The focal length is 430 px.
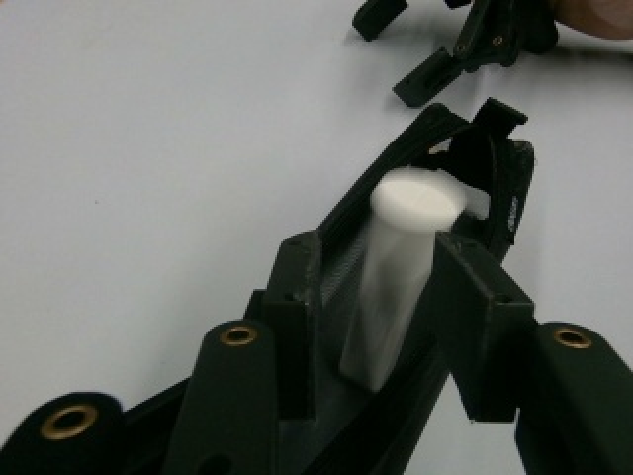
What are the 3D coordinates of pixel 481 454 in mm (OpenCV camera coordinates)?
(68, 89, 171)

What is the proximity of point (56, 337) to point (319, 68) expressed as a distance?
0.780 feet

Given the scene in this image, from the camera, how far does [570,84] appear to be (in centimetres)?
30.8

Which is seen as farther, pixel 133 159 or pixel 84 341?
pixel 133 159

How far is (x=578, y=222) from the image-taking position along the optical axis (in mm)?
237

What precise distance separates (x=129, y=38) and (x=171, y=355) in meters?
0.26

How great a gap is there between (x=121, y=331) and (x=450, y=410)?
0.497ft

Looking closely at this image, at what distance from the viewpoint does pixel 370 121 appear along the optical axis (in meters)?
0.28

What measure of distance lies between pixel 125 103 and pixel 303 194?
5.63 inches

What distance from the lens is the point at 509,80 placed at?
31.0 cm

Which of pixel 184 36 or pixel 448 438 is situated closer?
pixel 448 438

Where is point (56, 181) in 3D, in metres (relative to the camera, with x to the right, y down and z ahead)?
(-0.149, -0.033, 0.253)

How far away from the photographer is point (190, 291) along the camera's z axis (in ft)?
0.70

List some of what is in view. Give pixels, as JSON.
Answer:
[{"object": "white cylinder", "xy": [396, 287]}]

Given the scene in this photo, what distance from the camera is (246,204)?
243 mm

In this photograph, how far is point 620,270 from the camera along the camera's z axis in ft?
0.72

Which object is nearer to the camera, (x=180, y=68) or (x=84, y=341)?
(x=84, y=341)

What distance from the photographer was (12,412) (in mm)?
182
